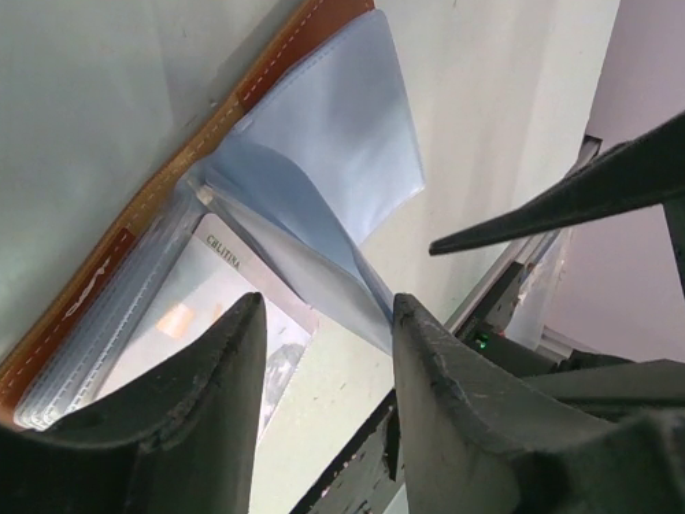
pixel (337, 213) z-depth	19.9 centimetres.
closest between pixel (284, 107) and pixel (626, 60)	Pixel (284, 107).
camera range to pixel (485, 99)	30.7 centimetres.
